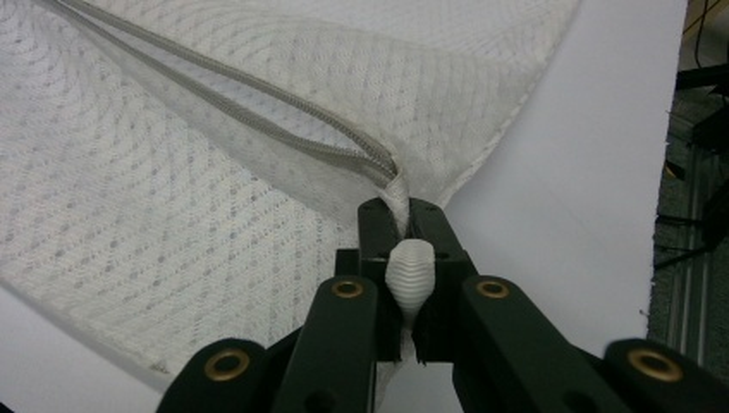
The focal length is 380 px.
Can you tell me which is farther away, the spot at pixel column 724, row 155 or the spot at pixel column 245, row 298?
the spot at pixel column 724, row 155

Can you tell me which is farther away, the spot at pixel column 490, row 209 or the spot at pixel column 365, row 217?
the spot at pixel column 490, row 209

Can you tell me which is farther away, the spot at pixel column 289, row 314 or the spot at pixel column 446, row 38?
the spot at pixel column 446, row 38

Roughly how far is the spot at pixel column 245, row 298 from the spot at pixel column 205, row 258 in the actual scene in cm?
around 1.7 centimeters

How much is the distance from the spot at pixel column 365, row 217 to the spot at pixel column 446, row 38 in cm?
around 14.4 centimeters

